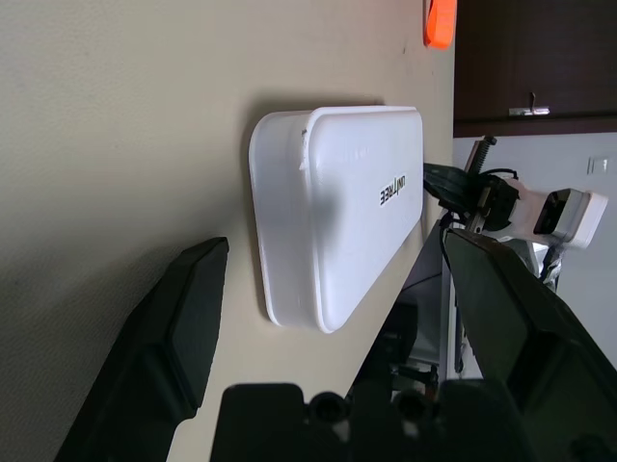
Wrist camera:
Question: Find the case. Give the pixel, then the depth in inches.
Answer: (337, 213), 5.8 inches

